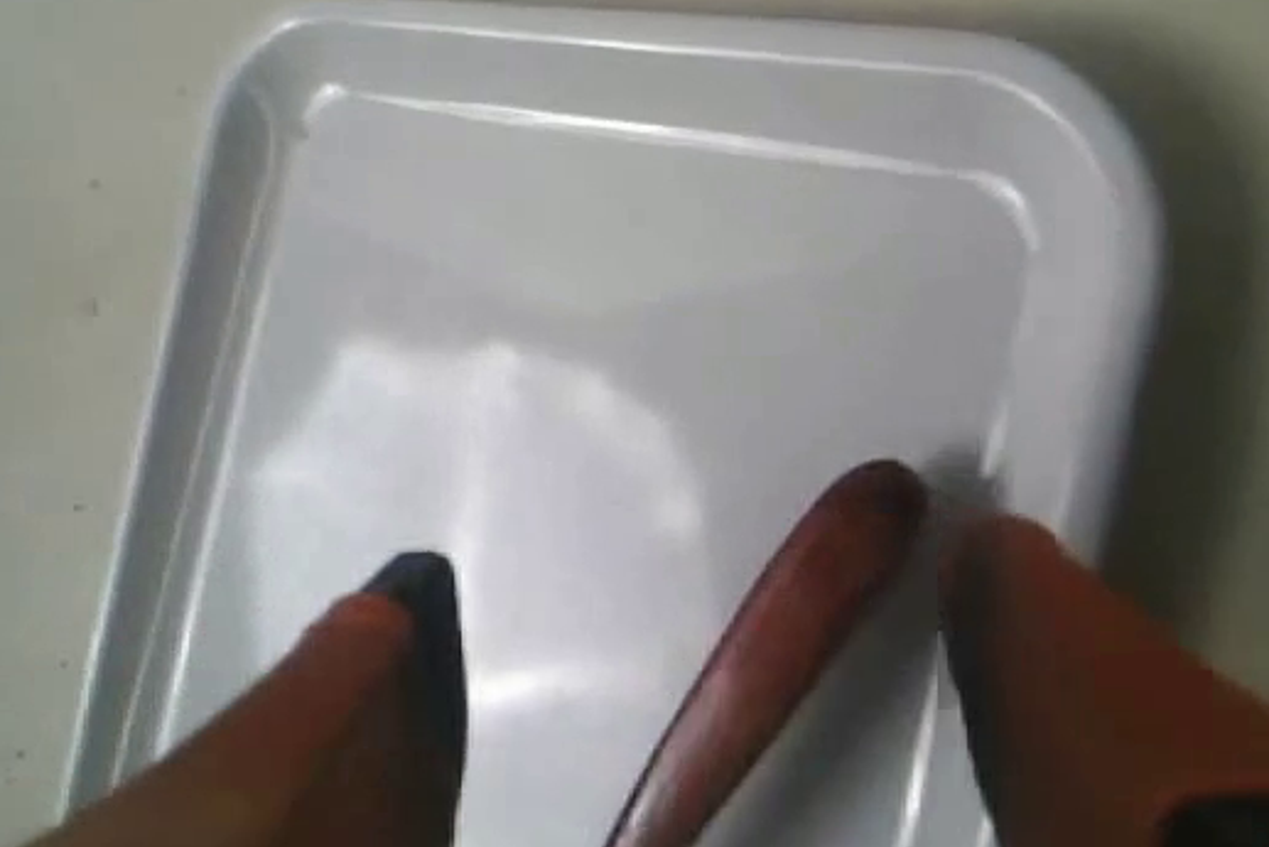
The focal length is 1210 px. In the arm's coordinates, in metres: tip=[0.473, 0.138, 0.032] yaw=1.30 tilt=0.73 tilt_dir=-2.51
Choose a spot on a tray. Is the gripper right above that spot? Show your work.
Tray: pixel (605, 259)
Spot straight below the gripper: (884, 594)
Offset right in the image ≈ -0.056 m
Offset up in the image ≈ 0.047 m
Image right, in the arm's axes = (cos(yaw), sin(yaw)) = (cos(1.30), sin(1.30)) = (0.267, 0.964)
Image up, in the arm's axes = (-sin(yaw), cos(yaw)) = (-0.964, 0.267)
Move = offset right × image right + offset up × image up = -0.056 × (0.267, 0.964) + 0.047 × (-0.964, 0.267) = (-0.060, -0.041) m
Target = tip + move = (0.473, 0.138) + (-0.060, -0.041) = (0.413, 0.097) m
Length of the move = √((-0.060)² + (-0.041)²) = 0.073 m
Lined up (within 0.02 m)? 0.073 ≥ 0.02, so no
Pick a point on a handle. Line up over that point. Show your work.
Handle: pixel (762, 688)
Spot straight below the gripper: (884, 594)
Offset right in the image ≈ -0.016 m
Offset up in the image ≈ -0.013 m
Image right, in the arm's axes = (cos(yaw), sin(yaw)) = (cos(1.30), sin(1.30)) = (0.267, 0.964)
Image up, in the arm's axes = (-sin(yaw), cos(yaw)) = (-0.964, 0.267)
Move = offset right × image right + offset up × image up = -0.016 × (0.267, 0.964) + (-0.013) × (-0.964, 0.267) = (0.008, -0.019) m
Target = tip + move = (0.473, 0.138) + (0.008, -0.019) = (0.481, 0.119) m
Length of the move = √(0.008² + (-0.019)²) = 0.021 m
Already lined up (within 0.02 m)? 0.021 ≥ 0.02, so no
